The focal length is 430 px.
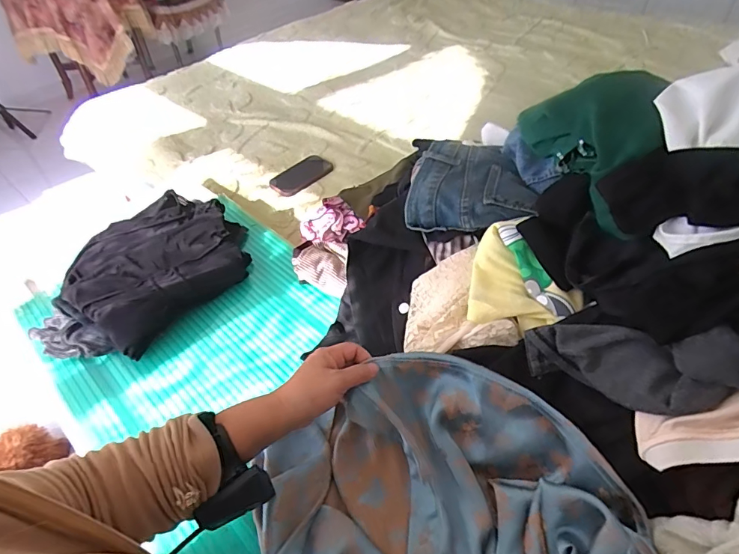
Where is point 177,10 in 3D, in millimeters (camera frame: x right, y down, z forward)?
(-758, -1045, 1660)

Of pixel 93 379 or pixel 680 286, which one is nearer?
pixel 680 286

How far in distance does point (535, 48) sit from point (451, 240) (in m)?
1.15

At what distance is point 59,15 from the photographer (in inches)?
52.43

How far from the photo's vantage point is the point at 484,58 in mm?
1412

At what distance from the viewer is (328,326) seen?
0.66m

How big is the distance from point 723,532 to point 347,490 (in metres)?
0.35

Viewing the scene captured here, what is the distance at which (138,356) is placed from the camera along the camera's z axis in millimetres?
603

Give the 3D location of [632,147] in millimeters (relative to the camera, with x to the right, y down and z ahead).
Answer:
(259, -128, 440)

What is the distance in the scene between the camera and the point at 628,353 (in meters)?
0.45

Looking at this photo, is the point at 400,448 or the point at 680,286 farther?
the point at 400,448

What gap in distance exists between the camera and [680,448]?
404 millimetres

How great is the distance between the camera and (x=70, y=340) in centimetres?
59.1

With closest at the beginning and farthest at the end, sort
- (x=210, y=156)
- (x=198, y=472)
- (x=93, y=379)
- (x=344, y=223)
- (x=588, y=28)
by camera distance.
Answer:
1. (x=198, y=472)
2. (x=93, y=379)
3. (x=344, y=223)
4. (x=210, y=156)
5. (x=588, y=28)

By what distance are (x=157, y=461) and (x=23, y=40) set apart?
1759 mm

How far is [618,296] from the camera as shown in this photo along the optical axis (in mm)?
468

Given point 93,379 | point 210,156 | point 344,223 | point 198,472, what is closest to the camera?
point 198,472

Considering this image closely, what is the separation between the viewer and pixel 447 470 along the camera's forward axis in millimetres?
484

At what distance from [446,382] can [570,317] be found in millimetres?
159

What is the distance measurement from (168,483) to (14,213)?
64.06 inches

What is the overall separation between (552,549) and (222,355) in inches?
18.27

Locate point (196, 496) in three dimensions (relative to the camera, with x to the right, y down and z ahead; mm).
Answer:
(-157, 198, 382)

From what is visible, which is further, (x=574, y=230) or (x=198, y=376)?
(x=198, y=376)
